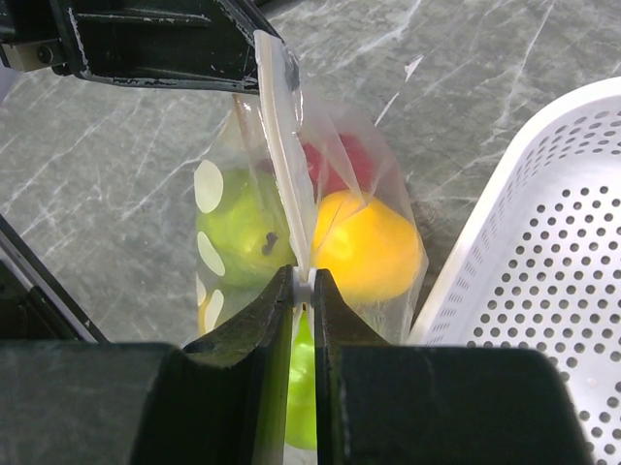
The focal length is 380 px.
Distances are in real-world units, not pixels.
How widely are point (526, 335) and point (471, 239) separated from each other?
11.5 centimetres

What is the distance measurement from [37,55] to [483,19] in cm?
33.4

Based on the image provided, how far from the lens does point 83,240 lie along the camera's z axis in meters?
0.461

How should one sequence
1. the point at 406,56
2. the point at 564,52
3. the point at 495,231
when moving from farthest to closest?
the point at 406,56 → the point at 564,52 → the point at 495,231

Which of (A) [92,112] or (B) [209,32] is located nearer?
(B) [209,32]

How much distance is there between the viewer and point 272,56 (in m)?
0.138

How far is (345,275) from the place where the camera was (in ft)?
0.683

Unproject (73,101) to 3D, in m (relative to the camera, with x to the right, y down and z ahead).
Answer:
(-0.322, -0.170, 0.497)

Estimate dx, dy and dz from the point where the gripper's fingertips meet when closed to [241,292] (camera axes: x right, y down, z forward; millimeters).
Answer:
(-38, 16, 65)

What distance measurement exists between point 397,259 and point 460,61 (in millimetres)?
215

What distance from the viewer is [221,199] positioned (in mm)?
205

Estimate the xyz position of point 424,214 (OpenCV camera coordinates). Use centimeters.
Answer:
(9.2, -1.4, 32.7)

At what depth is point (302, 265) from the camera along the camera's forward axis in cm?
14.6

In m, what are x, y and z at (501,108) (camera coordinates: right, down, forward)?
(0.153, -0.102, 0.316)

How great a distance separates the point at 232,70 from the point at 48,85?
519mm

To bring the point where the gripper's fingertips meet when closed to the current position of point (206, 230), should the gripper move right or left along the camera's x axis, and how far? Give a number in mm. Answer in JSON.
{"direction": "left", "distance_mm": 57}

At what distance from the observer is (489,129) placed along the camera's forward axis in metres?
0.317

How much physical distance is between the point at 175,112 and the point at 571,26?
0.392 m

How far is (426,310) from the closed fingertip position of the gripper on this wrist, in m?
0.120

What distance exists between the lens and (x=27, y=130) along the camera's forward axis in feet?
1.712

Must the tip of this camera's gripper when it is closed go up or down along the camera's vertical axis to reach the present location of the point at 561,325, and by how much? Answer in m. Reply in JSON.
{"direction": "down", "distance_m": 0.052}

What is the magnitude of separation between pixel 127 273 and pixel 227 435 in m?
0.426

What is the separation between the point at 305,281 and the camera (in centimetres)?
14.5

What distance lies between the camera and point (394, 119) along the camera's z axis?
346 mm

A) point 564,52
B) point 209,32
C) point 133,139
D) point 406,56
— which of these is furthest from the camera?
point 133,139

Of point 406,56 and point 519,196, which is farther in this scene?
point 406,56
